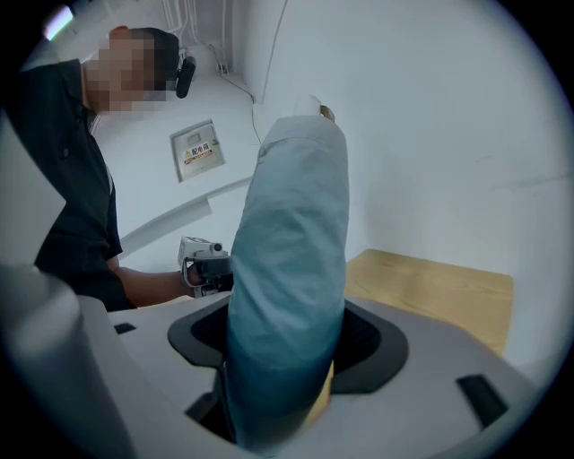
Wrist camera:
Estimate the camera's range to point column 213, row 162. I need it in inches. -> 44.0 inches
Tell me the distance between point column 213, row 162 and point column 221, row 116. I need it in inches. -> 20.5 inches
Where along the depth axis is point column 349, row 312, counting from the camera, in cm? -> 7.1 centimeters
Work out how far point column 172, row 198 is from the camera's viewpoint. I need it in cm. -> 100.8 centimeters
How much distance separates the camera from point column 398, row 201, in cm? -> 41.3 centimeters
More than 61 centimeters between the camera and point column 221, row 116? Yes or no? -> yes
